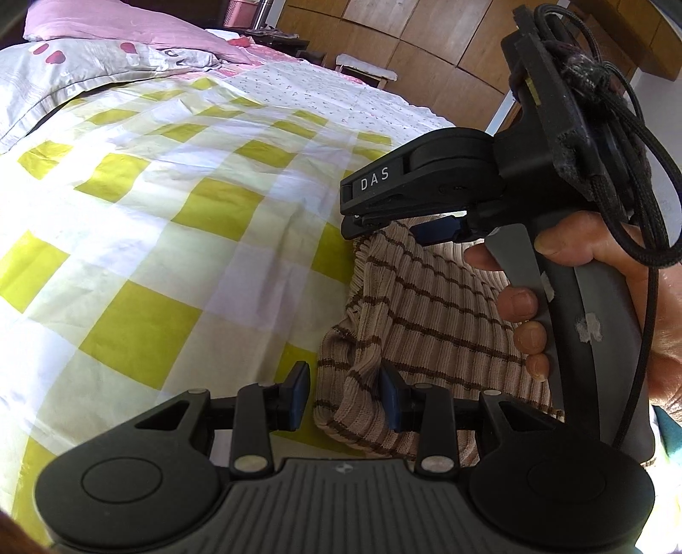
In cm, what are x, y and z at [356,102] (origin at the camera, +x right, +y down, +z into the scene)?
(3.3, -49.3, 70.1)

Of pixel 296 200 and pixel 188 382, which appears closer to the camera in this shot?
pixel 188 382

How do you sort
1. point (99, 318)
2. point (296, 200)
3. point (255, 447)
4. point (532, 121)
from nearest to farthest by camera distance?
point (255, 447) → point (532, 121) → point (99, 318) → point (296, 200)

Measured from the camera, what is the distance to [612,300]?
0.088 meters

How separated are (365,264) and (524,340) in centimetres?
11.4

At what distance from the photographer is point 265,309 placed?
18.8cm

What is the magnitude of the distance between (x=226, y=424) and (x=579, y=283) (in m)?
0.141

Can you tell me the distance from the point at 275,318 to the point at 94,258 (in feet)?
0.436

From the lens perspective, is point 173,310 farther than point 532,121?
Yes

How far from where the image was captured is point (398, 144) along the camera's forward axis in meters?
0.500

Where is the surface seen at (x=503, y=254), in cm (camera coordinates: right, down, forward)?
(7.9, -2.1, 14.2)

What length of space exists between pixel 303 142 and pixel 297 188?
0.132 metres

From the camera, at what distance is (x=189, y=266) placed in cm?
18.7

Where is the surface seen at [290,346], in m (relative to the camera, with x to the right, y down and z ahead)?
(-0.031, 0.029, 0.180)

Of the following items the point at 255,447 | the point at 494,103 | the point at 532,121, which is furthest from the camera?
the point at 494,103

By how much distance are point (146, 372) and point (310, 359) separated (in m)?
0.092

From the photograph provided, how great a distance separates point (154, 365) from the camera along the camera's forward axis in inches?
5.52

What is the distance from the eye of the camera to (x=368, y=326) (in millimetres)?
184

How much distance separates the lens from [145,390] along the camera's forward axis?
0.130 m

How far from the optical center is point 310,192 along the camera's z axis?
10.49 inches

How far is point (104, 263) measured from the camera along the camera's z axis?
16.4cm

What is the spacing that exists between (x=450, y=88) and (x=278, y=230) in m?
2.240

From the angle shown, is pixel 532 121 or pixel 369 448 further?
pixel 369 448
